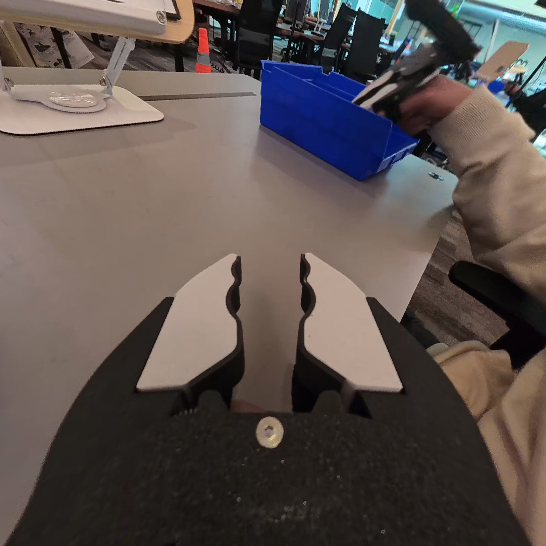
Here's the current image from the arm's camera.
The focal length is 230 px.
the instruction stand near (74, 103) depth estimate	35.1 centimetres
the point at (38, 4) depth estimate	22.4 centimetres
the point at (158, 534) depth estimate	3.7 centimetres
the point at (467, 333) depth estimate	123.8 centimetres
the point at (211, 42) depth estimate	401.5 centimetres
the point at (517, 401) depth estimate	24.2 centimetres
